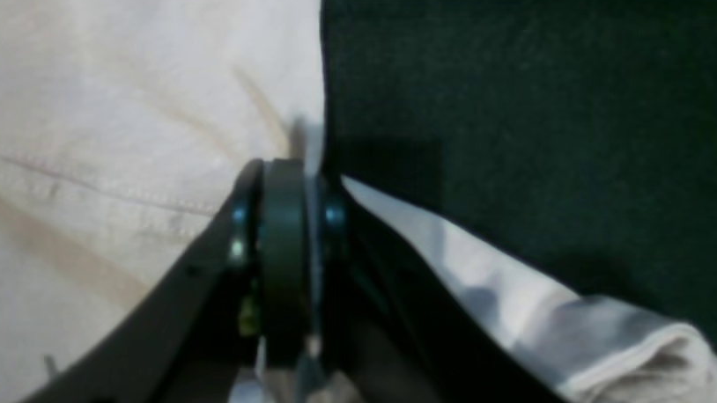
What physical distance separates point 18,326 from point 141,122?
0.079m

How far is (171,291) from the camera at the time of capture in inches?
2.88

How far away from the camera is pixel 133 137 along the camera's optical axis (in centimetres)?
11.2

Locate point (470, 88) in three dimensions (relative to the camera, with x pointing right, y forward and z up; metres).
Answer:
(0.027, 0.127, 0.028)

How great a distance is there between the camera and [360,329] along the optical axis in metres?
0.084

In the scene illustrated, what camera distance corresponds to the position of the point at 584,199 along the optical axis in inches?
5.28

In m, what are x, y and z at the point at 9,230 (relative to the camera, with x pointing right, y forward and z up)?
(-0.099, 0.126, -0.008)

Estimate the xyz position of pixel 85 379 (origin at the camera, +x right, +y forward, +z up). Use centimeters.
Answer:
(-3.5, 5.6, -2.3)

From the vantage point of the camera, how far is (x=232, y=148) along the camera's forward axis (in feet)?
0.374

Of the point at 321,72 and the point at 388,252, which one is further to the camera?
the point at 321,72

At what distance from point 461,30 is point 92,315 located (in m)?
0.127

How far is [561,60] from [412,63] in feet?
0.117

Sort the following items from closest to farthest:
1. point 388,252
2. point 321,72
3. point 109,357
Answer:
point 109,357 → point 388,252 → point 321,72

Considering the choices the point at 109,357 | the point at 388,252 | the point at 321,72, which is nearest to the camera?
the point at 109,357

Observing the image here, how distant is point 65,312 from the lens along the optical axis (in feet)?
0.433

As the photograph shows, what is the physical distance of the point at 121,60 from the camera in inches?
4.48

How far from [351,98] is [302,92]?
1.4cm

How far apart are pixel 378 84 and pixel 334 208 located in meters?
0.045

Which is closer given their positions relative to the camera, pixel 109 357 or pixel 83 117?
pixel 109 357

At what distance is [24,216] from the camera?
124 millimetres

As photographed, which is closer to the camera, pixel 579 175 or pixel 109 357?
pixel 109 357

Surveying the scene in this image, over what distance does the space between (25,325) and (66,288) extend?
0.064 feet

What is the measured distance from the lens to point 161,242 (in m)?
0.114
